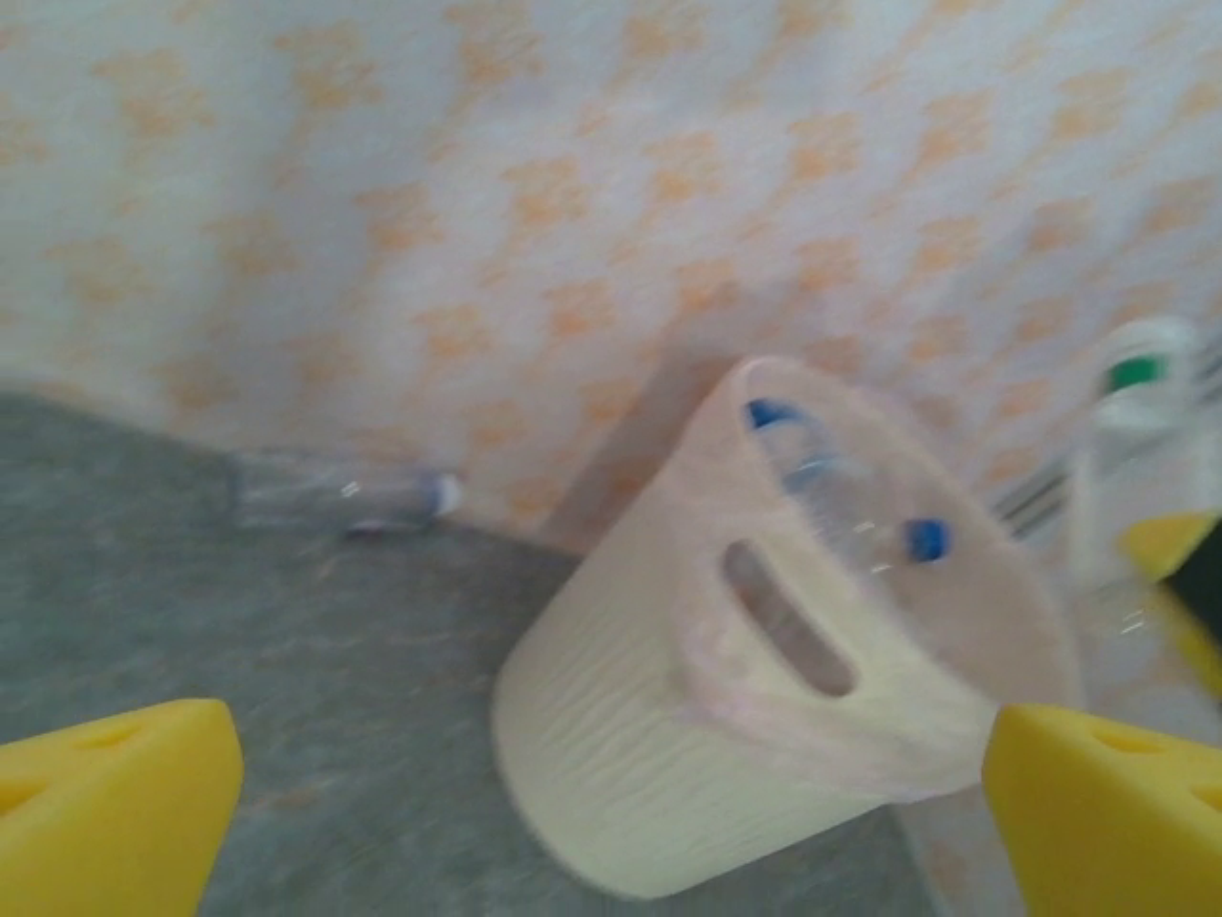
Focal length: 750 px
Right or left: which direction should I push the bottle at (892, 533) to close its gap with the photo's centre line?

left

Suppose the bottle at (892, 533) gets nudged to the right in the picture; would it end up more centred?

no

